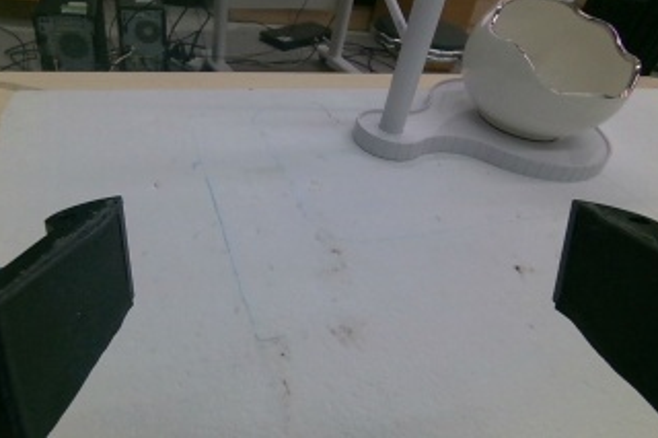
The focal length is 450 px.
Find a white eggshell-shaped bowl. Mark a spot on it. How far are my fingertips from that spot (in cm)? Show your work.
Where the fingertips would meet: pixel (336, 220), depth: about 11.4 cm
White eggshell-shaped bowl: pixel (572, 68), depth: about 40.9 cm
Forward = object depth - fingertip depth = 40.9 - 11.4 = 29.5 cm
Right of the fingertips: about 24.3 cm
Down from the fingertips: about -12.0 cm
Straight-line distance = sqrt(forward^2 + right^2 + down^2) = sqrt(29.5^2 + 24.3^2 + (-12.0)^2) = 40.1 cm
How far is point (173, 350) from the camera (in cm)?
19.8
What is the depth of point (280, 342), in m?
0.210
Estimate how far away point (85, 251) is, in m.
0.073
